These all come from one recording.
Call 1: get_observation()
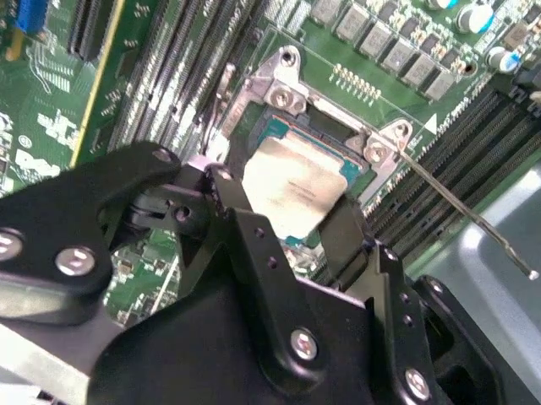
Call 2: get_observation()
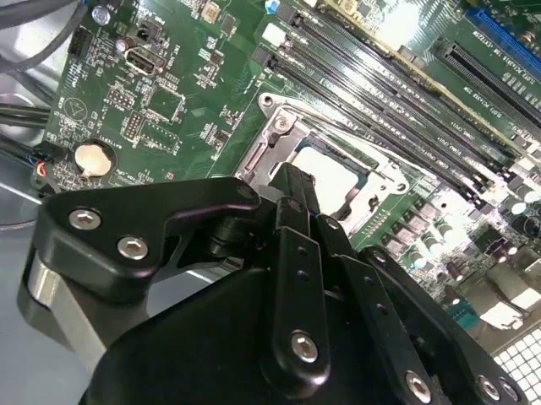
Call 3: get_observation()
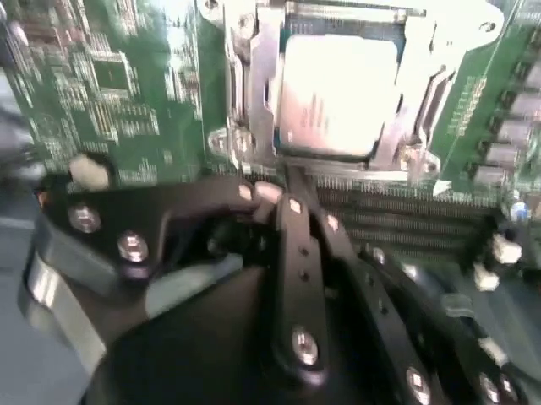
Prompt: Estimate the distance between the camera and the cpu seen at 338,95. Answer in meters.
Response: 0.126m

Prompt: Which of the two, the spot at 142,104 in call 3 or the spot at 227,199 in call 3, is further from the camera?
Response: the spot at 142,104 in call 3

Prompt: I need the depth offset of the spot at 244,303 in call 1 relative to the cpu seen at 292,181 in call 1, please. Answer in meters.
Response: -0.076m

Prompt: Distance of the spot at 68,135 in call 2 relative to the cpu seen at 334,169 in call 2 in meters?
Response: 0.152m

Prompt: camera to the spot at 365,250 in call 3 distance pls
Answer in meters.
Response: 0.119m

